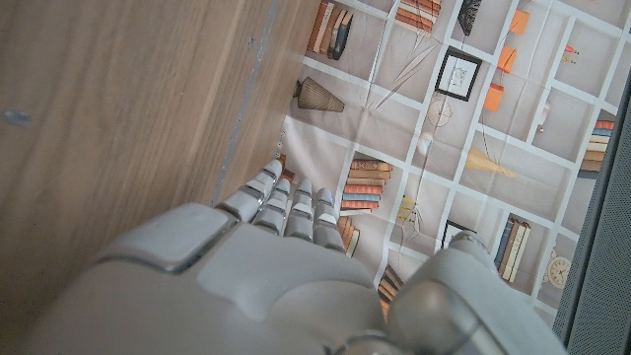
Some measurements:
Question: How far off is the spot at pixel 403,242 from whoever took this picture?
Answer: 58.8 centimeters, roughly.

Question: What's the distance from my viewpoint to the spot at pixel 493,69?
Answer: Estimated at 57.9 centimeters.

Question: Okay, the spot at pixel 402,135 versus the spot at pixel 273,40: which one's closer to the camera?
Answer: The spot at pixel 273,40 is the nearer one.

